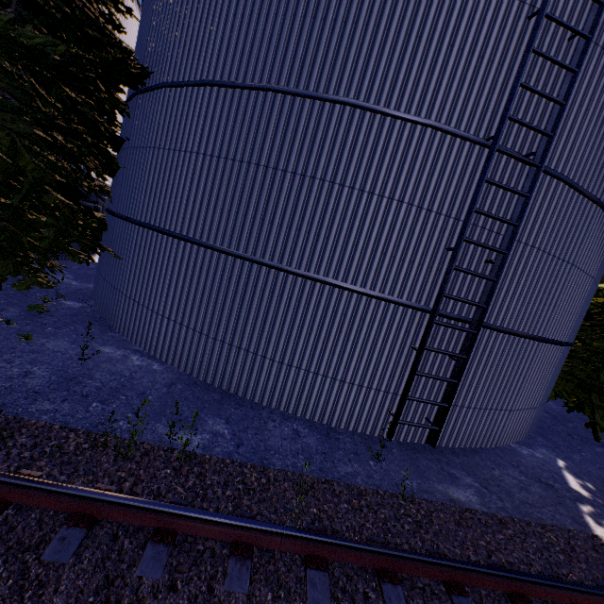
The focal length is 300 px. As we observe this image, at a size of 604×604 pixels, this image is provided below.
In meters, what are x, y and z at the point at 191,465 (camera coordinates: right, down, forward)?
(-1.47, 2.17, 4.00)

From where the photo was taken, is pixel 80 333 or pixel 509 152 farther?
pixel 80 333

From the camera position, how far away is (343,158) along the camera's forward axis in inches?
213

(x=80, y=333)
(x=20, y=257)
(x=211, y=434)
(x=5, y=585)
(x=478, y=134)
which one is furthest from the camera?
(x=20, y=257)

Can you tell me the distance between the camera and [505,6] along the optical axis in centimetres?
498

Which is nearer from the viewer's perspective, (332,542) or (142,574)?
(142,574)

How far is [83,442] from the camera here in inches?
153

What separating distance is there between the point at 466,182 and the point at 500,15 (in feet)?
8.69

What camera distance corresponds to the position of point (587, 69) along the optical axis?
541 cm

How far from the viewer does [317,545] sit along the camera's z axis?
320 cm

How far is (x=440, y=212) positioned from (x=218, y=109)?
15.6ft

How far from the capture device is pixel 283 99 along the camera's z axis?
552cm

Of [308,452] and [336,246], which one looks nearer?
[308,452]

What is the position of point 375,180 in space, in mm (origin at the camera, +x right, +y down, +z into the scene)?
(1313, -2177, 5422)

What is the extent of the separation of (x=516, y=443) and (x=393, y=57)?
9.23m

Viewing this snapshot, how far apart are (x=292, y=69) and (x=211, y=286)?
429 centimetres

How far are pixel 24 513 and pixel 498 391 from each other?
8037 millimetres

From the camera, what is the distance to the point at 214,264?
6.19m

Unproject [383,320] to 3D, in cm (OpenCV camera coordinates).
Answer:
(157, 35, 580)

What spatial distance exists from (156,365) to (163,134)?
5129 mm

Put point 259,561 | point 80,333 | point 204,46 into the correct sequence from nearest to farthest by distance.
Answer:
point 259,561
point 204,46
point 80,333

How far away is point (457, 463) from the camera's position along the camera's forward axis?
239 inches

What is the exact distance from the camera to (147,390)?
556 centimetres
